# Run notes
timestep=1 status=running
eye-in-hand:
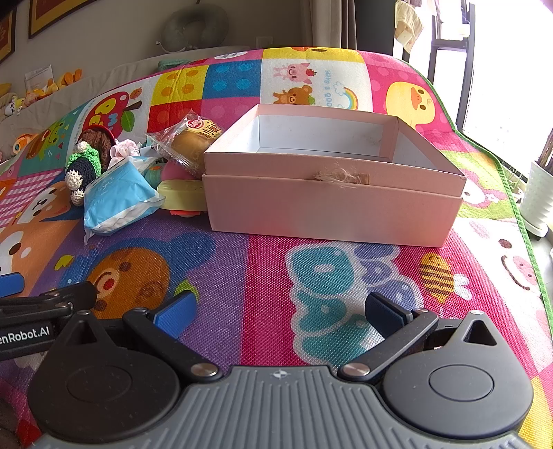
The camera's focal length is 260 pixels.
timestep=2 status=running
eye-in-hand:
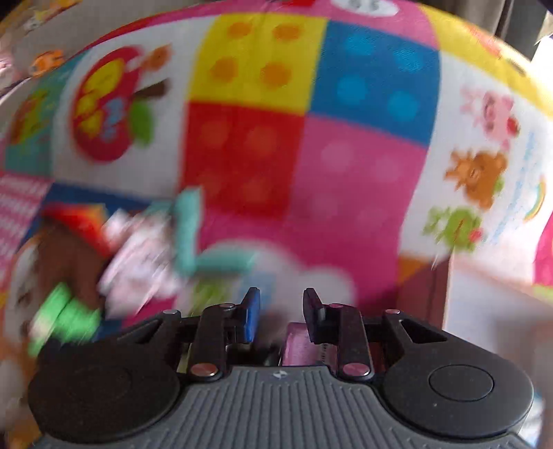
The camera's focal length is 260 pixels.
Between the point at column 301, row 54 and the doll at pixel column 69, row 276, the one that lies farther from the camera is the point at column 301, row 54.
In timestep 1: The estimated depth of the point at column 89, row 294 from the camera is 12 centimeters.
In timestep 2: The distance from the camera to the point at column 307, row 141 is 18 centimeters.
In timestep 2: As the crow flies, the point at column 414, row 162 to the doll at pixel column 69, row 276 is 25 centimeters.
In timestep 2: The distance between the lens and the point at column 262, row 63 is 16 centimeters.
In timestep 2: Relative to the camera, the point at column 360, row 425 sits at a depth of 4 centimeters.
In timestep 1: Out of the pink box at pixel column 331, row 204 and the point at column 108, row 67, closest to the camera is the pink box at pixel column 331, row 204.
